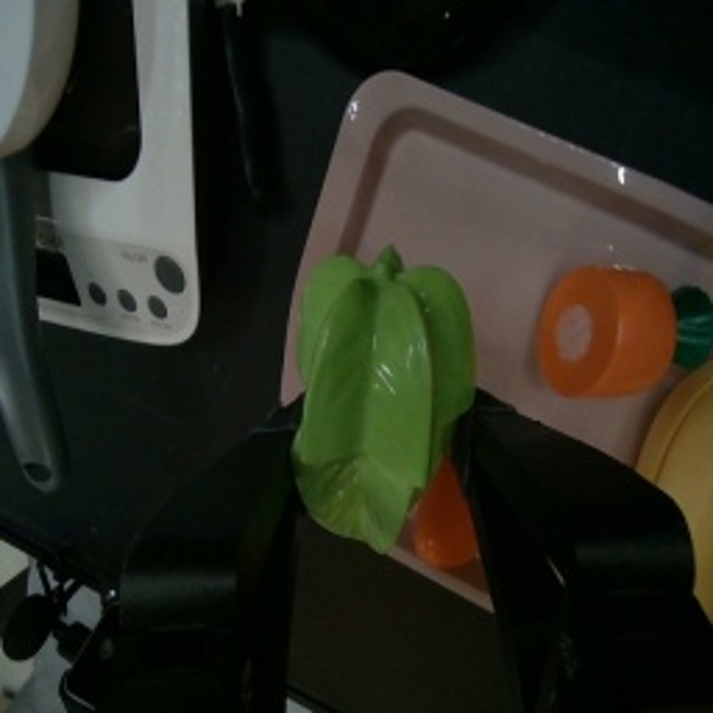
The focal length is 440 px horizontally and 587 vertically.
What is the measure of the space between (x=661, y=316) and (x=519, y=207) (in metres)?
0.06

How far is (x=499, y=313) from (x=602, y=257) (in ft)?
0.14

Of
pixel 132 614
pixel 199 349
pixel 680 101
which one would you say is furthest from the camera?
pixel 199 349

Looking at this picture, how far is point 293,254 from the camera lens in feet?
0.65

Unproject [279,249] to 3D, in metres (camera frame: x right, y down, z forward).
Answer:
(-0.036, -0.036, 0.198)

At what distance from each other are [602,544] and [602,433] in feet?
0.45

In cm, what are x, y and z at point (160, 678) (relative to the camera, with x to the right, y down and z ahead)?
(-3.0, 3.7, 6.5)

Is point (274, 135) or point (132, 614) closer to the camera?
point (132, 614)

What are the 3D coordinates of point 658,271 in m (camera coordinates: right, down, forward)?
(0.119, -0.025, 0.171)

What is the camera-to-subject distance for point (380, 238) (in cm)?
18.9

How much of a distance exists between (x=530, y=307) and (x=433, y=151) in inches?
2.50

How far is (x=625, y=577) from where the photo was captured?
0.231 ft

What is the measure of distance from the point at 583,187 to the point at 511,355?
5.7 cm

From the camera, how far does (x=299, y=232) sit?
0.19 metres

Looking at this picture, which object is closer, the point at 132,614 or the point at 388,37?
the point at 132,614

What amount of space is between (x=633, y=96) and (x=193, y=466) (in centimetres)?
24.2

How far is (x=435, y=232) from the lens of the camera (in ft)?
0.61

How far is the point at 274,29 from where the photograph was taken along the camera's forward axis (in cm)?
17.5

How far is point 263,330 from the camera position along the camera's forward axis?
211 mm

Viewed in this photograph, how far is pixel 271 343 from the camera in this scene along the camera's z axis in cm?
21.2

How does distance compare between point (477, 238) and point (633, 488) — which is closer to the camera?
point (633, 488)

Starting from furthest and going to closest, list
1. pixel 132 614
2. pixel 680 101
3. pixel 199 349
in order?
pixel 199 349 > pixel 680 101 > pixel 132 614

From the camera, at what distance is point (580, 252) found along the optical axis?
0.17m
